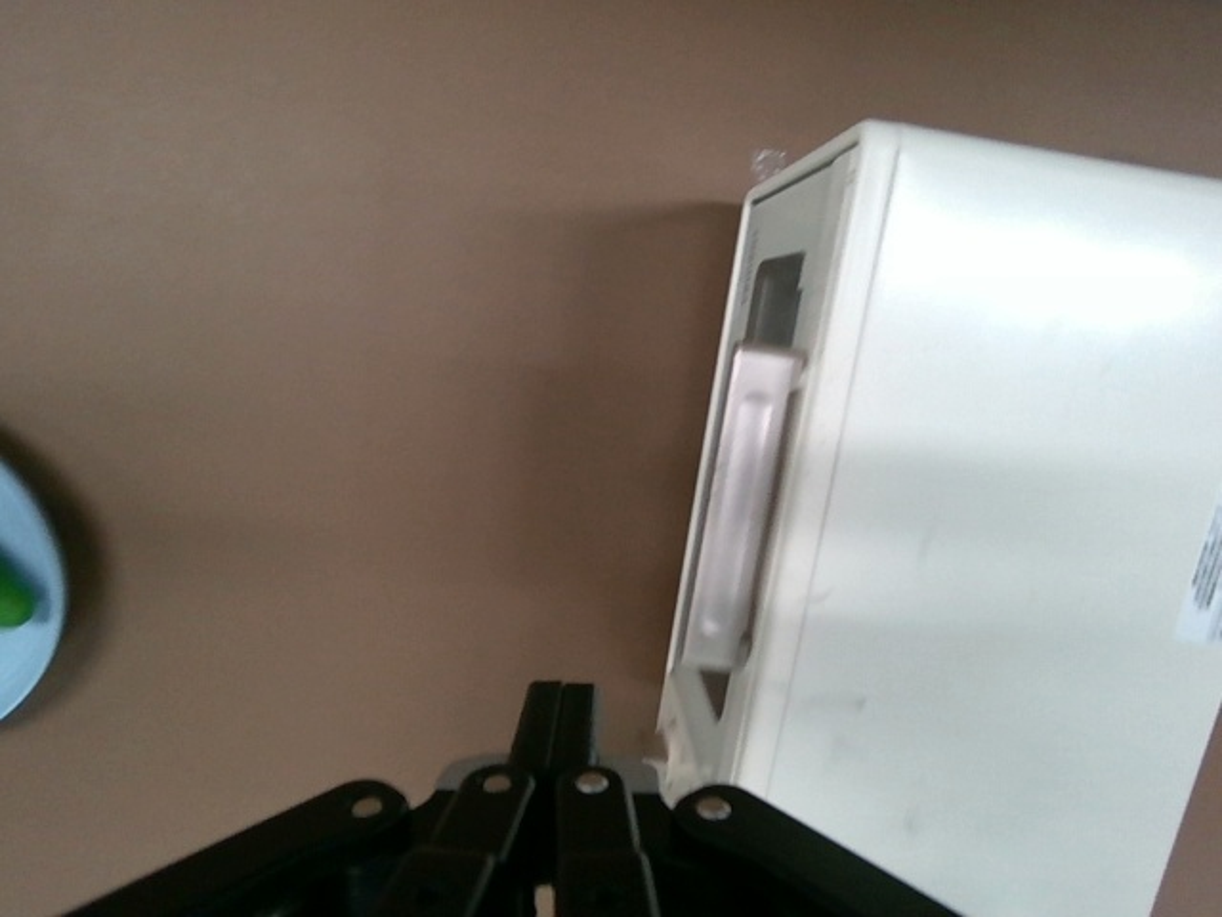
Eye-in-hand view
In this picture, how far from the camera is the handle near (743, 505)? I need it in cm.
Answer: Maybe 29 cm.
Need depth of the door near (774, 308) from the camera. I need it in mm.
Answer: I'd say 336 mm.
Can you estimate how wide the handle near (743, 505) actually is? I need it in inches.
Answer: Approximately 1 in.
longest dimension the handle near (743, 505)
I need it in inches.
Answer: Probably 5 in.
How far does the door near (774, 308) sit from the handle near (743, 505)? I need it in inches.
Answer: About 4 in.
